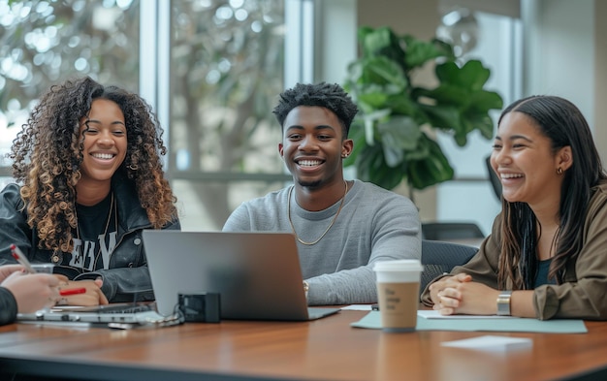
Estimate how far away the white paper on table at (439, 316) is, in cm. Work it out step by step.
Endpoints: (422, 317), (519, 317)
Physical size ~ 17.4 cm
Size in the image = 519 - 422 = 97 px
Focal length ~ 1410 px
Distance = focal length * physical size / size in the image = 1410 * 17.4 / 97 = 252.9 cm
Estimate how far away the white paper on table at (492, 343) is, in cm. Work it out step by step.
Endpoints: (445, 341), (527, 348)
Physical size ~ 13.3 cm
Size in the image = sqrt((527 - 445)**2 + (348 - 341)**2) = 82 px
Distance = focal length * physical size / size in the image = 1410 * 13.3 / 82 = 228.7 cm
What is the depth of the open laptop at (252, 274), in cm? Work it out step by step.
Endpoints: (157, 305), (339, 310)
Physical size ~ 32.2 cm
Size in the image = sqrt((339 - 157)**2 + (310 - 305)**2) = 182 px
Distance = focal length * physical size / size in the image = 1410 * 32.2 / 182 = 249.5 cm
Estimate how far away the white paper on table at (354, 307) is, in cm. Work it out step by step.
Endpoints: (341, 307), (372, 307)
Physical size ~ 5.9 cm
Size in the image = 372 - 341 = 31 px
Distance = focal length * physical size / size in the image = 1410 * 5.9 / 31 = 268.4 cm
